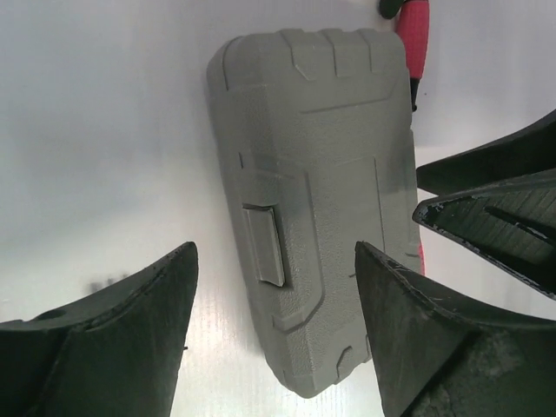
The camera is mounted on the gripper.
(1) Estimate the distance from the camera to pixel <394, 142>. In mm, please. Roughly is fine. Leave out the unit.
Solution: 202
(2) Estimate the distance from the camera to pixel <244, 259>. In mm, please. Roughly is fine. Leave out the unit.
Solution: 198
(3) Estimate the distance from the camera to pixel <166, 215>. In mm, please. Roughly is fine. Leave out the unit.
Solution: 177
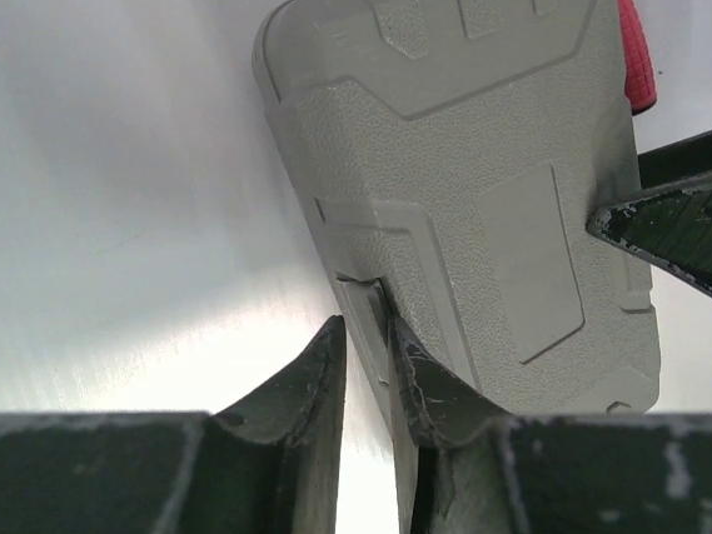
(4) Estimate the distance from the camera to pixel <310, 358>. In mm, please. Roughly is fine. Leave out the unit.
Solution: 108
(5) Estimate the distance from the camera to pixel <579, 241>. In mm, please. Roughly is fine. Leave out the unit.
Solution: 169
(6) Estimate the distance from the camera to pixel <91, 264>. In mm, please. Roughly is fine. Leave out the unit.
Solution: 153
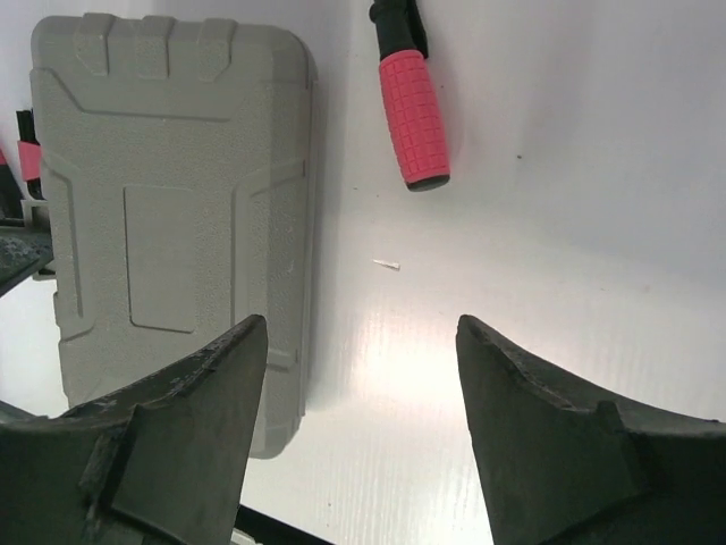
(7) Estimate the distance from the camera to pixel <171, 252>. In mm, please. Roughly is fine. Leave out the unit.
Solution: 201
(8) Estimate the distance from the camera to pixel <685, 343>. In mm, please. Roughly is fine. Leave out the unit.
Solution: 171
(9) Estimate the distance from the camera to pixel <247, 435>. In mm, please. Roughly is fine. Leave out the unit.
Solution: 123
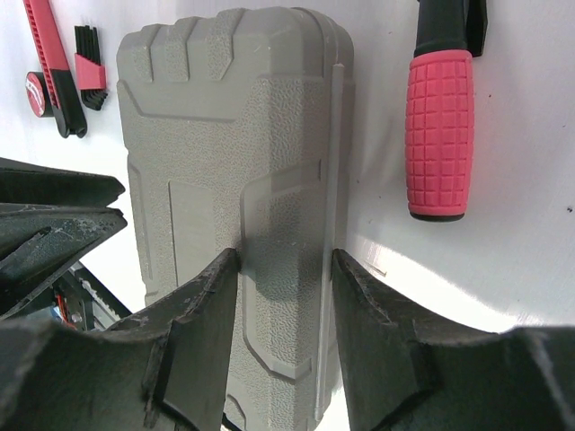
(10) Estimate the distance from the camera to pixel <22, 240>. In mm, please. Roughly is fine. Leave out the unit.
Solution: 176
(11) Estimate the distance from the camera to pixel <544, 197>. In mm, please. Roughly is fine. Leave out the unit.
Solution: 117
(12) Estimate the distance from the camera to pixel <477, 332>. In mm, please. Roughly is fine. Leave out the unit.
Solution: 67
